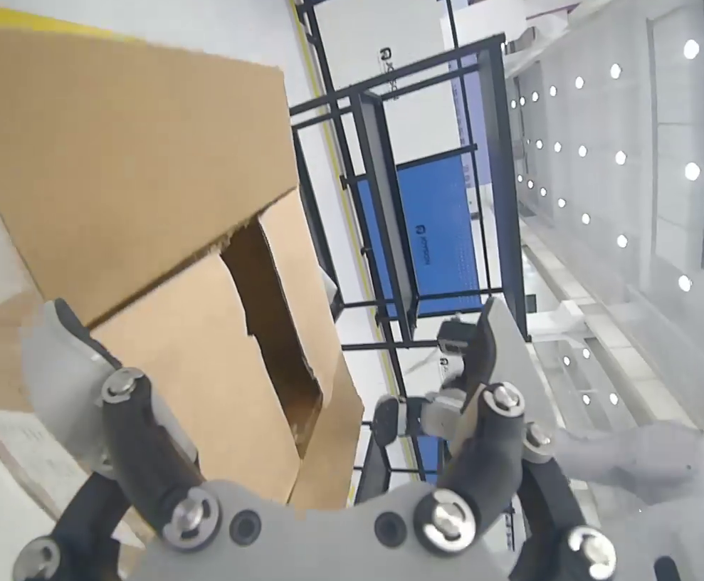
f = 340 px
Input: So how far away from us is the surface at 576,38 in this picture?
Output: About 460 cm.
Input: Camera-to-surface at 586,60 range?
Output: About 458 cm.
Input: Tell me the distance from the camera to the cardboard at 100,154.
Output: About 13 cm.
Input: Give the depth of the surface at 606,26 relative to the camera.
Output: About 412 cm.
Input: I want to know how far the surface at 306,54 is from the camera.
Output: About 267 cm.
